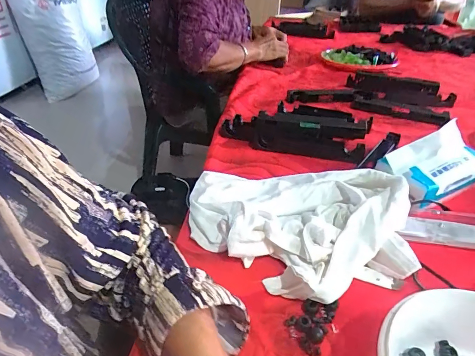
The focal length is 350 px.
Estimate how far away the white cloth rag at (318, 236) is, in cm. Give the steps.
Edge pixels: (189, 225), (406, 222)
Physical size ≈ 28.2 cm
Size in pixels = sqrt((406 - 189)^2 + (225 - 222)^2) = 217 px
Distance = focal length * physical size / size in pixels = 350 * 28.2 / 217 = 45.5 cm
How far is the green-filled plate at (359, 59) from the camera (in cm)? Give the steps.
Edge pixels: (321, 57), (397, 57)
Physical size ≈ 22.6 cm
Size in pixels = 397 - 321 = 76 px
Distance = focal length * physical size / size in pixels = 350 * 22.6 / 76 = 104.1 cm
